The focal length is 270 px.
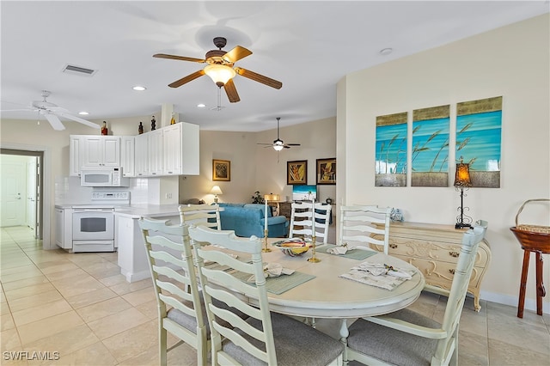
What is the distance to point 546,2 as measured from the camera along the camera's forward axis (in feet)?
7.92

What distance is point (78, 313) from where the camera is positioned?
9.18 feet

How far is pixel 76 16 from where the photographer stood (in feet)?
7.78

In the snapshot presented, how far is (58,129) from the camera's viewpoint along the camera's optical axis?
14.3 feet

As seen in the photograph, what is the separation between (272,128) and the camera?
816cm

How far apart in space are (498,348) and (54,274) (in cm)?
530

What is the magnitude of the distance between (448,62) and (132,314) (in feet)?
14.3

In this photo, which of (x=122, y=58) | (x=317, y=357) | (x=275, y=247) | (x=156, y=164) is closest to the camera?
(x=317, y=357)

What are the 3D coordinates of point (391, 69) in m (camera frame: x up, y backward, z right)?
(1.46, -3.50, 1.49)

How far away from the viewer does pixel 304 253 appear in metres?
2.14

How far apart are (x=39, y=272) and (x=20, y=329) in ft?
6.54

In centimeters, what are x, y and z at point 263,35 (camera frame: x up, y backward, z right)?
(148, -275, -12)

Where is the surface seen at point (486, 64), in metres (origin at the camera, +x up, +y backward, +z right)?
(1.26, -2.91, 2.25)

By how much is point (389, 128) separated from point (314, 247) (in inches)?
86.6

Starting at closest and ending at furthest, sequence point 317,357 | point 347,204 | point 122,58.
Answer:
1. point 317,357
2. point 122,58
3. point 347,204

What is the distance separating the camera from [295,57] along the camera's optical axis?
3.27 m

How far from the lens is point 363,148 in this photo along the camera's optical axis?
12.3 feet

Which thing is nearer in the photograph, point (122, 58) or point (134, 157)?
point (122, 58)

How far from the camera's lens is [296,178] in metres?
7.69

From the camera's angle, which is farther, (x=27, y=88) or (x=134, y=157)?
(x=134, y=157)

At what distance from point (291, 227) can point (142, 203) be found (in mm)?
3926

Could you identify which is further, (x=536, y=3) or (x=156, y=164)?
(x=156, y=164)

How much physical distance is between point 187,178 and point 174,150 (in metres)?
3.21
